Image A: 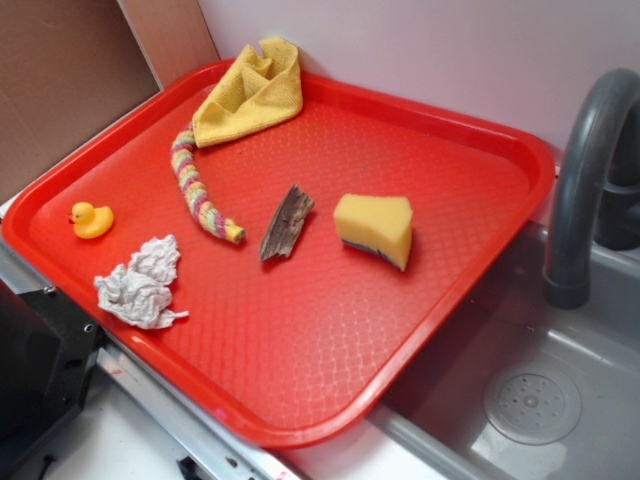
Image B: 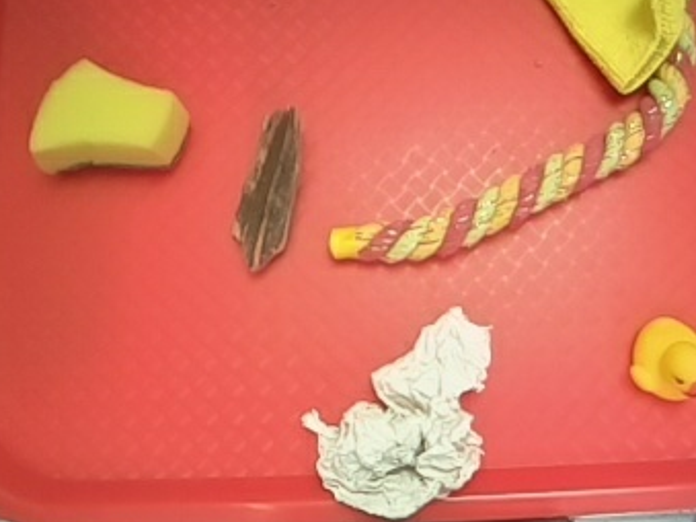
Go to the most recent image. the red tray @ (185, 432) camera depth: 30 centimeters.
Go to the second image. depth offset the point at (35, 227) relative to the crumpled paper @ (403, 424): 6 centimeters.
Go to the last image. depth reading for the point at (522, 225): 29 centimeters.
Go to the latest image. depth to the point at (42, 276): 32 centimeters.
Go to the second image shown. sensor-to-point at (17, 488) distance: 29 centimeters.
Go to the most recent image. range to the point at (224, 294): 30 centimeters.
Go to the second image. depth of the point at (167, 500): 28 centimeters.
